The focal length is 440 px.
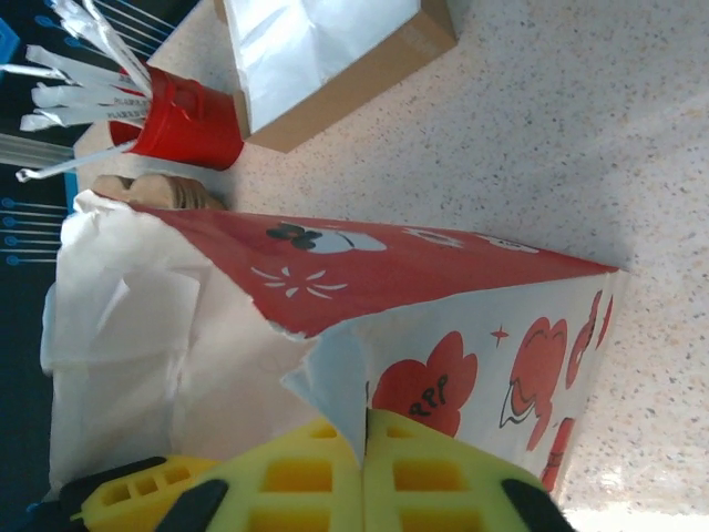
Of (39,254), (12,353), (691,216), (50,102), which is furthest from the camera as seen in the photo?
(39,254)

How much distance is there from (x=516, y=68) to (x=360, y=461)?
0.325 metres

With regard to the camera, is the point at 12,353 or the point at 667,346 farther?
the point at 12,353

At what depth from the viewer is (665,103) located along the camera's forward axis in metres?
0.259

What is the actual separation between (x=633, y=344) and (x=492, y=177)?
0.147 metres

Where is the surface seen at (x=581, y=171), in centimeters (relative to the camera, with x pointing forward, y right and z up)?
(28.8, 15.0, 6.6)

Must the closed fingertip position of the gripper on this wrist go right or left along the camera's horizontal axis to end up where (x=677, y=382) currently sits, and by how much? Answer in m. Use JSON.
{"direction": "right", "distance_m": 0.190}

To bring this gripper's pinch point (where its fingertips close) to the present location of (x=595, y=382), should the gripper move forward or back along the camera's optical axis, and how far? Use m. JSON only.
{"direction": "forward", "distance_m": 0.185}

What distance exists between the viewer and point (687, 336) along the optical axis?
25.3 centimetres

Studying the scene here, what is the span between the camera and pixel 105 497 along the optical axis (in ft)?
0.554

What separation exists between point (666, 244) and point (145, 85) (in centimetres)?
44.6

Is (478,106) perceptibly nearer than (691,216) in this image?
No

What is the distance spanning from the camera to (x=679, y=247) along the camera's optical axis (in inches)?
10.05

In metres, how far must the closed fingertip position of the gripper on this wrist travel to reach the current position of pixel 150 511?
0.126

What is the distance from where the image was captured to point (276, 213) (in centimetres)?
47.3

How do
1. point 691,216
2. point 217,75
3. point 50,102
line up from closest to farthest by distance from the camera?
point 691,216 → point 50,102 → point 217,75

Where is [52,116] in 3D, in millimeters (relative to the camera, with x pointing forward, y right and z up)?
(328, -232, 117)

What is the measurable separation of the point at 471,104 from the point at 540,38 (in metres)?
0.063

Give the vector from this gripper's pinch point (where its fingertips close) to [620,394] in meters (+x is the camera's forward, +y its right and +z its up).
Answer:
(0.181, 0.167, -0.044)

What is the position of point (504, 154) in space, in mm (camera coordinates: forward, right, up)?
(320, 110, 86)

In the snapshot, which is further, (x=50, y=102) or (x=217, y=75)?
(x=217, y=75)

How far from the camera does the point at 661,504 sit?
0.855 ft

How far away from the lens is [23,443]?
0.723 m

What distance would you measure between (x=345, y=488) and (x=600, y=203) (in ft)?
0.926

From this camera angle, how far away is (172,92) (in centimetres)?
42.8

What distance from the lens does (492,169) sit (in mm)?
325

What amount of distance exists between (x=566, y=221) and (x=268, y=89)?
291 mm
